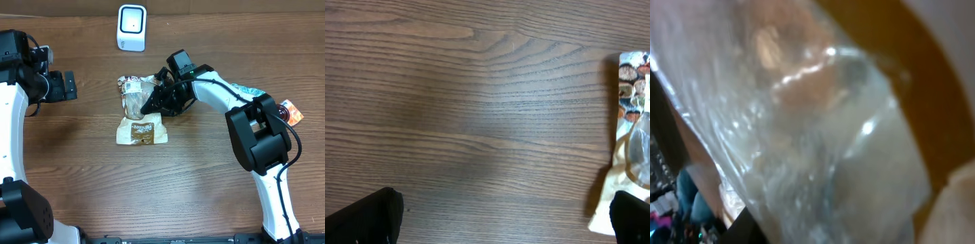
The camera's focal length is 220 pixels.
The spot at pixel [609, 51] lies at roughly 259 mm from the camera.
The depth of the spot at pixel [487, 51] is 257 mm.
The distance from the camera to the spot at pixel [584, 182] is 272 mm.
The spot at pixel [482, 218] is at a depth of 273 mm.
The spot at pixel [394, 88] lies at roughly 258 mm from the camera.
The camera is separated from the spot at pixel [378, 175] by 266 mm.
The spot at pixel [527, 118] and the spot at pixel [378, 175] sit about 188 mm from each other.
